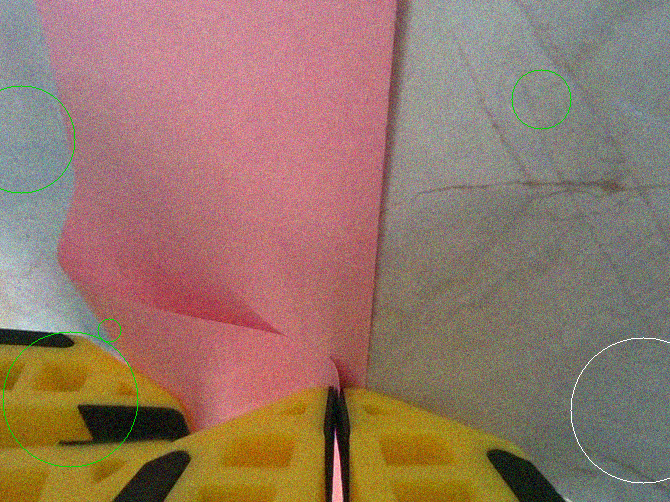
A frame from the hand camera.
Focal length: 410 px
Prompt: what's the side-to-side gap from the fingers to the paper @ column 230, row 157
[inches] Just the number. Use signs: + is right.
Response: -0.9

